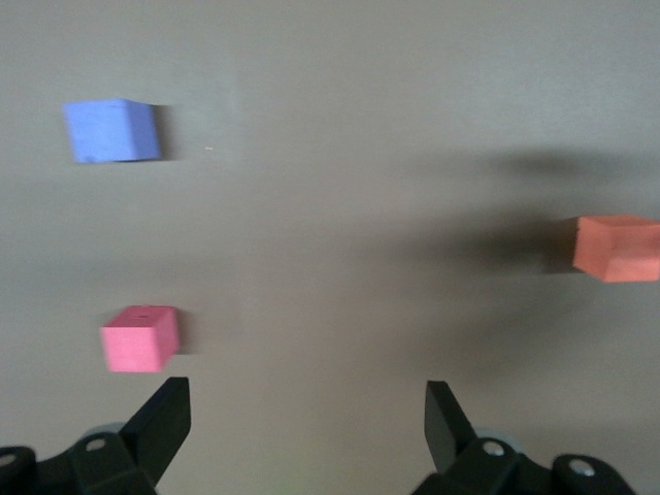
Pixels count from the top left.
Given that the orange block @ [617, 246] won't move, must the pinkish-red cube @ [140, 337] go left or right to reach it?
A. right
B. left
A
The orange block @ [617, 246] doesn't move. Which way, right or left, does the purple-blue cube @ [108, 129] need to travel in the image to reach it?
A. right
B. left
A
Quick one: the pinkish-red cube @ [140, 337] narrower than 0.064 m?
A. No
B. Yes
A
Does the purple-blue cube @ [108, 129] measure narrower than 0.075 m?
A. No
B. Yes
B
